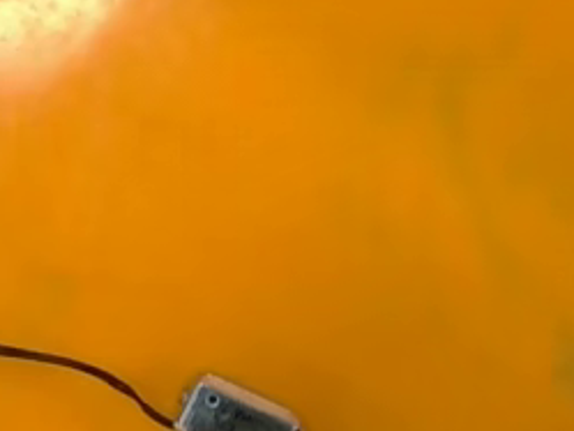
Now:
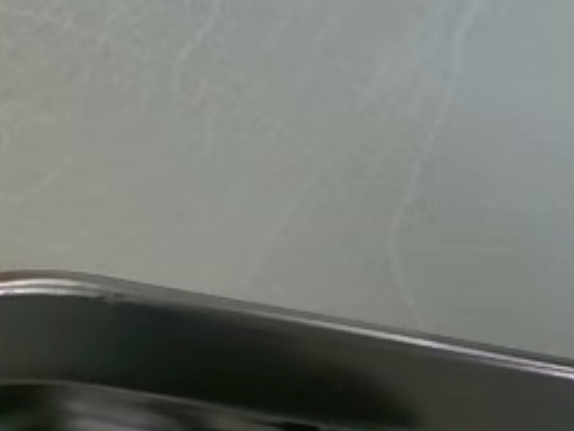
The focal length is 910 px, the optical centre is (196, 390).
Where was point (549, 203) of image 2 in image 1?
out of view
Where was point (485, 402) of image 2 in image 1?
out of view
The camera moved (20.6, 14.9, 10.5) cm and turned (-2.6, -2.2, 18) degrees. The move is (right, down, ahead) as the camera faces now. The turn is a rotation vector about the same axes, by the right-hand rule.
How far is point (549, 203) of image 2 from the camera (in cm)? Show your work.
Same point in image 1: out of view, so can't triangulate
Depth by eye ≈ 13.1 cm
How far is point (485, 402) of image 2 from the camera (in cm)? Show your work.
Same point in image 1: out of view, so can't triangulate
Depth by eye ≈ 10.4 cm
